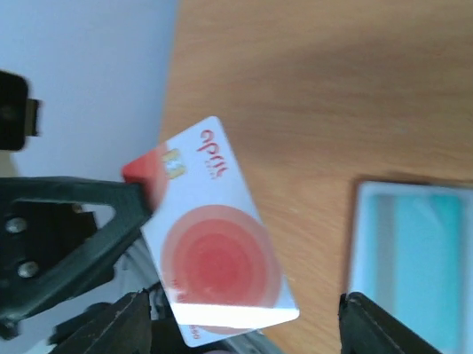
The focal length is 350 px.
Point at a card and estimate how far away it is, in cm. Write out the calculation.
Position in the image: (206, 234)
Endpoints: (168, 141), (244, 332)
Span in pixels = √((244 − 168)² + (332 − 141)²) = 206 px
Real span ≈ 8.4 cm
Depth = focal length × real span ÷ span in pixels = 350 × 8.4 ÷ 206 = 14.3 cm
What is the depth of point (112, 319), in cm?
7.6
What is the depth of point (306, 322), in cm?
28.8
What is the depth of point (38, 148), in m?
0.581
